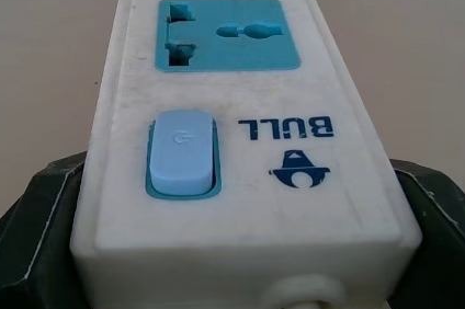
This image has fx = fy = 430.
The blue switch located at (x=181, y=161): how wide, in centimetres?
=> 1.0 centimetres.
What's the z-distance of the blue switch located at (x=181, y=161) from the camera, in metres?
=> 0.071 metres.
